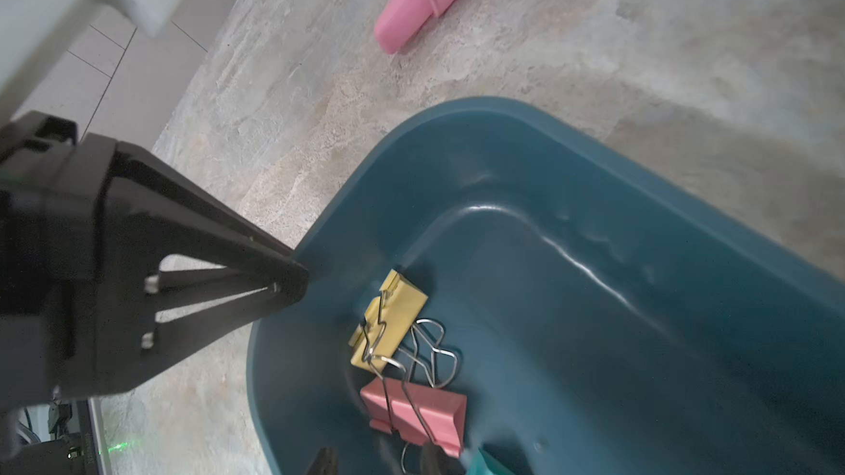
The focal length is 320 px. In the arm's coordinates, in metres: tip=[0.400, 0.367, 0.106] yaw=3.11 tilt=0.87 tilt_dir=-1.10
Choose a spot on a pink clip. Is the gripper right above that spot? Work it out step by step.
Pink clip: at (442, 407)
Spot straight below the gripper: (447, 429)
Offset right in the image ~ -0.002 m
Offset up in the image ~ 0.009 m
Image right, in the arm's axes = (cos(yaw), sin(yaw)) = (cos(3.11), sin(3.11)) = (-1.000, 0.032)
Image up, in the arm's axes = (-sin(yaw), cos(yaw)) = (-0.032, -1.000)
Move = offset right * image right + offset up * image up = -0.002 * (-1.000, 0.032) + 0.009 * (-0.032, -1.000) = (0.002, -0.009) m
Goal = tip + move = (0.400, 0.367) + (0.002, -0.009) = (0.402, 0.358) m
Distance to move = sqrt(0.002**2 + (-0.009)**2) = 0.009 m
Lined up (within 0.02 m)? 0.009 < 0.02, so yes
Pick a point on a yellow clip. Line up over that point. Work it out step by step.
Yellow clip: at (403, 298)
Spot straight below the gripper: (447, 429)
Offset right in the image ~ -0.021 m
Offset up in the image ~ 0.057 m
Image right, in the arm's axes = (cos(yaw), sin(yaw)) = (cos(3.11), sin(3.11)) = (-1.000, 0.032)
Image up, in the arm's axes = (-sin(yaw), cos(yaw)) = (-0.032, -1.000)
Move = offset right * image right + offset up * image up = -0.021 * (-1.000, 0.032) + 0.057 * (-0.032, -1.000) = (0.019, -0.058) m
Goal = tip + move = (0.400, 0.367) + (0.019, -0.058) = (0.419, 0.309) m
Distance to move = sqrt(0.019**2 + (-0.058)**2) = 0.061 m
Lined up already (within 0.02 m)? 0.061 >= 0.02, so no
